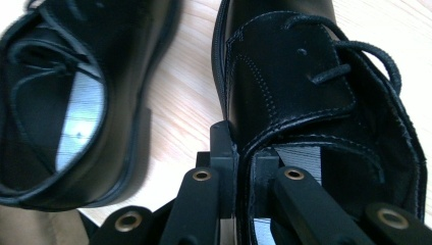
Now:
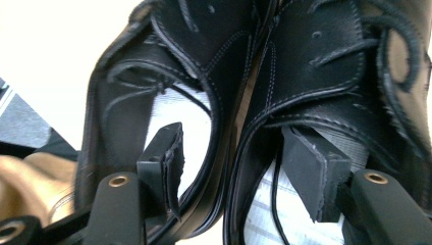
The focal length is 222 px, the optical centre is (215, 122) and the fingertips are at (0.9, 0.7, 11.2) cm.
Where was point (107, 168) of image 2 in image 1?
[20, 145]
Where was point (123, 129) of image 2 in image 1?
[39, 108]
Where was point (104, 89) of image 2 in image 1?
[10, 71]
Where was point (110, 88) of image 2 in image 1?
[16, 70]
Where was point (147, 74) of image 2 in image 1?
[52, 57]
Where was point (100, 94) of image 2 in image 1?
[7, 75]
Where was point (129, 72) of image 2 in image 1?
[35, 57]
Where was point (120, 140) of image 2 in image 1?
[35, 118]
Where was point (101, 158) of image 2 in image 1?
[11, 135]
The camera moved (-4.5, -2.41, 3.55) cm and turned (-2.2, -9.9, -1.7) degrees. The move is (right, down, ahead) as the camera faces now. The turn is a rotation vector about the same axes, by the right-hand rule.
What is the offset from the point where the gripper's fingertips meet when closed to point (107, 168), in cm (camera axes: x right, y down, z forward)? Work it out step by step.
Match in image 1: (20, 145)
Lens distortion: small
Corrected for the turn = (20, 145) rotated by (2.2, 9.9, 1.7) degrees = (80, 130)
Shift in y = 130 - 168 = -38 px
Pixels from centre = 130 - 122 = 8 px
Depth = (focal length · move down - pixels from centre · move ahead) / shift = (222 · (-2.41) - 8 · 3.55) / (-38) = (-535.02 - 28.4) / (-38) = -563.42 / (-38) = 14.8 cm
Right of the camera = (x - centre x) · depth / focal length = (107 - 215) · 14.8 / 222 = -7.2 cm
Down from the camera = (y - centre y) · depth / focal length = (168 - 122) · 14.8 / 222 = 3.1 cm
Offset = (right, down, depth) - fingertips = (-7.2, 3.1, 14.8) - (0.9, 0.7, 11.2) = (-8.1, 2.4, 3.6) cm
Is that point where the fingertips would close? no
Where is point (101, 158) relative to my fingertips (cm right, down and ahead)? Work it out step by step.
Match in image 1: (11, 135)
Lens distortion: small
Corrected for the turn = (11, 135) rotated by (2.2, 9.9, 1.7) degrees = (73, 121)
Shift in y = 121 - 158 = -37 px
Pixels from centre = 121 - 122 = -1 px
Depth = (focal length · move down - pixels from centre · move ahead) / shift = (222 · (-2.41) - (-1) · 3.55) / (-37) = (-535.02 - (-3.55)) / (-37) = -531.47 / (-37) = 14.4 cm
Right of the camera = (x - centre x) · depth / focal length = (101 - 215) · 14.4 / 222 = -7.4 cm
Down from the camera = (y - centre y) · depth / focal length = (158 - 122) · 14.4 / 222 = 2.3 cm
Offset = (right, down, depth) - fingertips = (-7.4, 2.3, 14.4) - (0.9, 0.7, 11.2) = (-8.3, 1.6, 3.2) cm
Is that point where the fingertips would close? no
